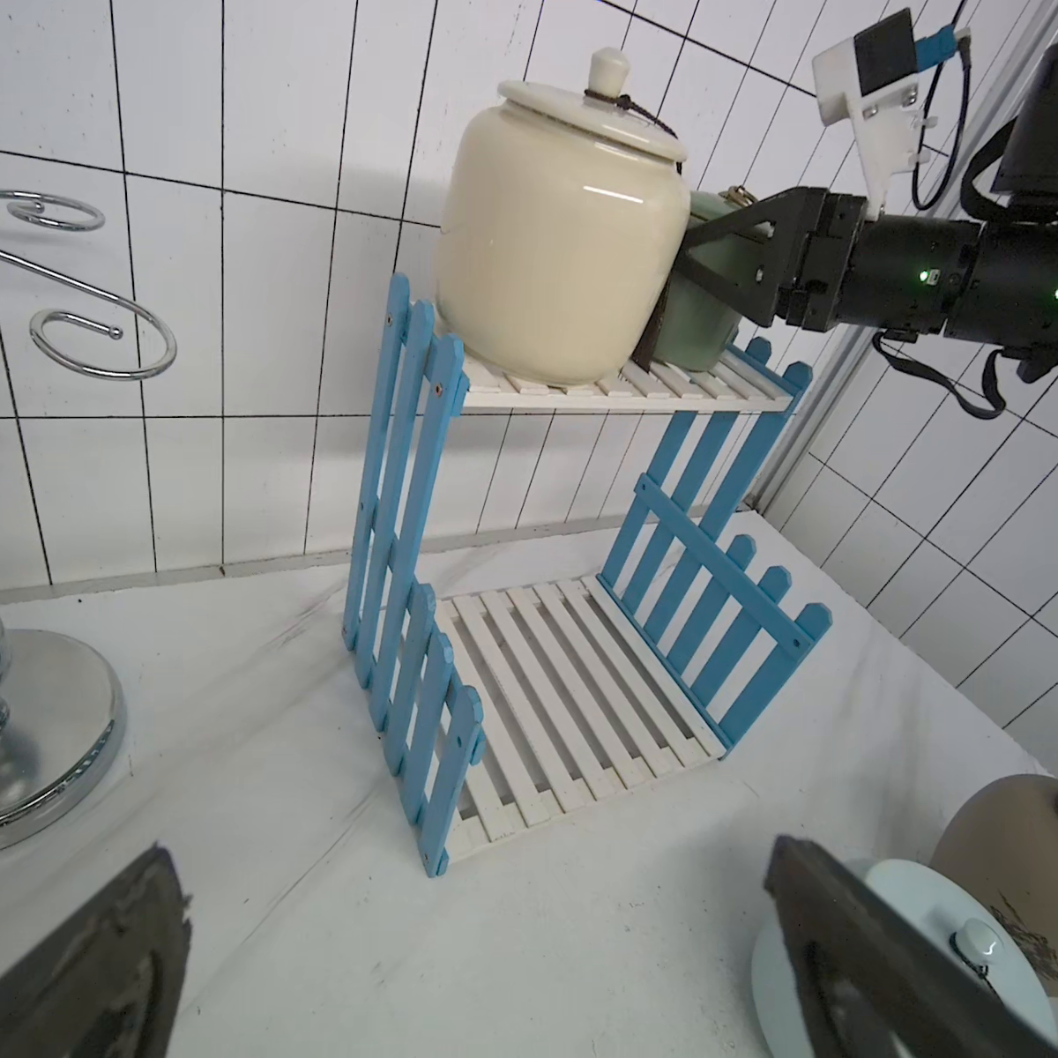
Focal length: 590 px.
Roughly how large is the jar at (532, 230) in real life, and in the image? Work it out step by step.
Actual size ≈ 11.6 cm
Edge pixels: (445, 208), (670, 266)
Size in pixels = √((670 - 445)² + (266 - 208)²) = 232 px
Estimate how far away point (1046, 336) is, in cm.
27.5
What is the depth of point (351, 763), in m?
0.43
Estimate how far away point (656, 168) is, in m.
0.27
